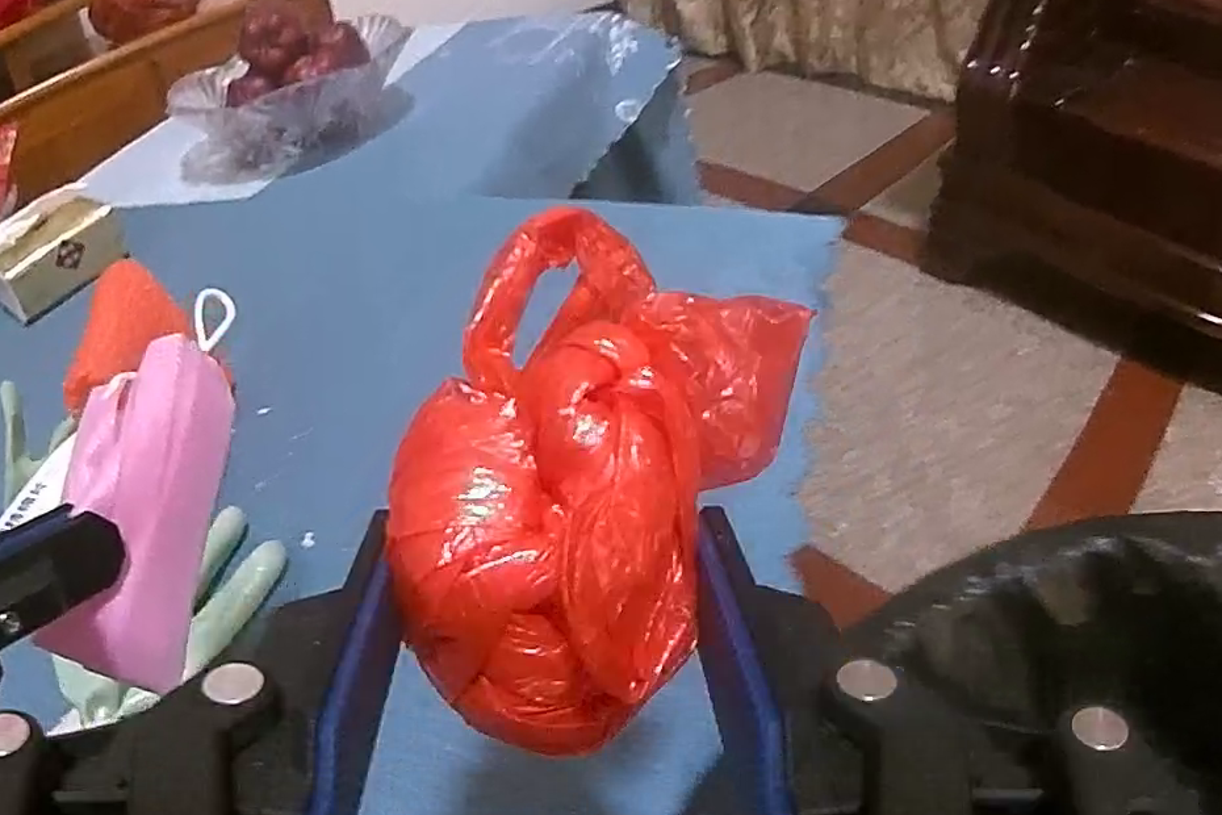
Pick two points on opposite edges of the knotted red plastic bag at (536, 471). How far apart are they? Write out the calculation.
Physical span ≈ 4.5 cm
Edges: (415, 417), (693, 542)
Span in the image = sqrt((693 - 415)^2 + (542 - 417)^2) = 305 px
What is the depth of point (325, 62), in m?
0.750
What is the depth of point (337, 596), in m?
0.096
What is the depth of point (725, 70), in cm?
233.0
